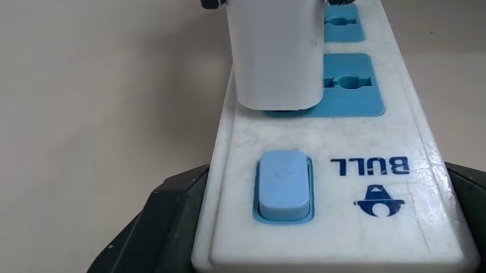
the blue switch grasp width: 1.1 centimeters
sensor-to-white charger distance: 8.3 centimeters
